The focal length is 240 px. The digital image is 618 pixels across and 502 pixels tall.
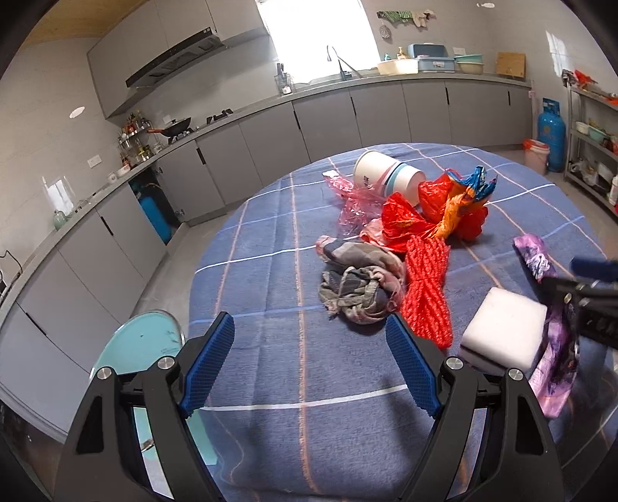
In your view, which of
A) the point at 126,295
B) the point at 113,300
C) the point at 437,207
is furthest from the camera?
the point at 126,295

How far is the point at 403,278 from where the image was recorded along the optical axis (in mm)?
184

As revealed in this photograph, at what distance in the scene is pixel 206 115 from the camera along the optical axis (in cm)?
192.6

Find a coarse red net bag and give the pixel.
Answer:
(427, 297)

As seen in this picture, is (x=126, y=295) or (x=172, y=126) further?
(x=172, y=126)

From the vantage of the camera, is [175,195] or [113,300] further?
[175,195]

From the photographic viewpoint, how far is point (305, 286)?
0.234 metres

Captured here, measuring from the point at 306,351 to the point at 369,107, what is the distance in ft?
6.037

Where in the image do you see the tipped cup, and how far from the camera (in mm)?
(386, 176), 286 mm

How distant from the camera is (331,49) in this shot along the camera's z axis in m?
1.456

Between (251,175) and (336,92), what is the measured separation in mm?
935

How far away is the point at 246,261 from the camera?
0.290 metres

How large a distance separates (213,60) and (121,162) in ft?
4.513

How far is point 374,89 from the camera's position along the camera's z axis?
1416mm

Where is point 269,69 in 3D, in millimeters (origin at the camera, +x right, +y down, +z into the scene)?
(-379, -1722, 1712)

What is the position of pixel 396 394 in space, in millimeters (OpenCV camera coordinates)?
(56, 90, 127)

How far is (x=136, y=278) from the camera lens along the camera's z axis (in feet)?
4.206

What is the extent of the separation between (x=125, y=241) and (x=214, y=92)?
5.298 ft

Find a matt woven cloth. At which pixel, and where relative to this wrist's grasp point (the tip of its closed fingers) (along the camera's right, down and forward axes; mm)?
(270,270), offset (-43, -16, 135)

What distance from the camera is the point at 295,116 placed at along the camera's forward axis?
1551mm

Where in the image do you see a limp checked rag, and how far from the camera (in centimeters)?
(355, 290), 17.8 centimeters

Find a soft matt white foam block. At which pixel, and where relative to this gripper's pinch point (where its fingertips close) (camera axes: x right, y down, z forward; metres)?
[502,328], offset (0.123, 0.013, -0.022)
